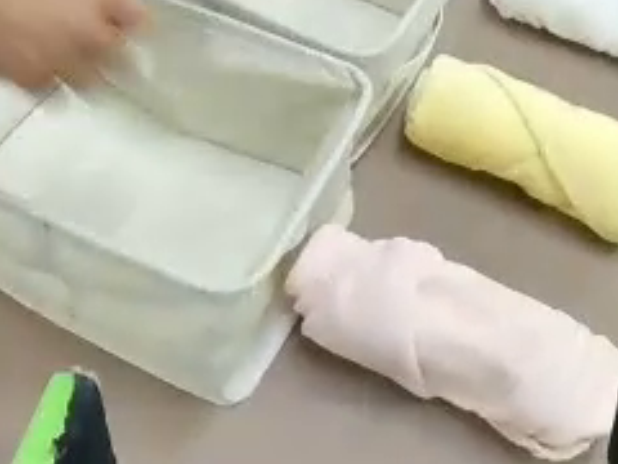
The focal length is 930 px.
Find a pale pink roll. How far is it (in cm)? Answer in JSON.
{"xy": [390, 308], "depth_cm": 59.5}
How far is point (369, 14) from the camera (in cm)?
88.4
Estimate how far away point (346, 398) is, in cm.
63.1
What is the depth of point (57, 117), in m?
0.735
